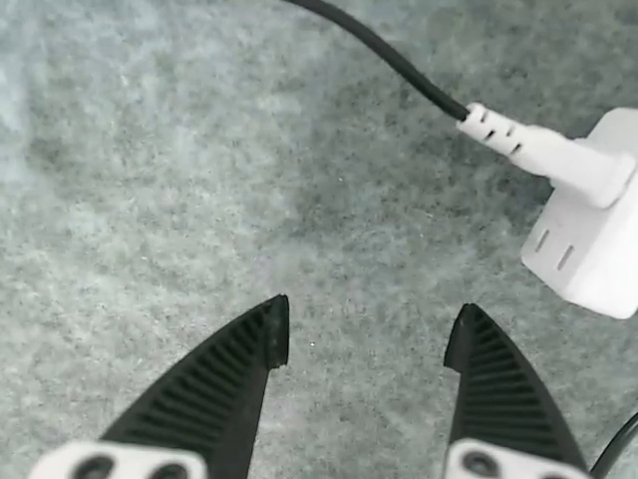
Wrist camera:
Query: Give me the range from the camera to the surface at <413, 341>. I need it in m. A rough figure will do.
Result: 0.15m
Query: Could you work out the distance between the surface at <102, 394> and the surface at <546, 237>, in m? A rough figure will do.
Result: 0.16m
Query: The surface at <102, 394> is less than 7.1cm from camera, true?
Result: no
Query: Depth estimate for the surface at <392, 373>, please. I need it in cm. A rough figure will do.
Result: 16cm
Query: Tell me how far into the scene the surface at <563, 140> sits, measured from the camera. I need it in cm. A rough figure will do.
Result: 11cm
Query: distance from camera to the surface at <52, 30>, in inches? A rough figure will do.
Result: 5in
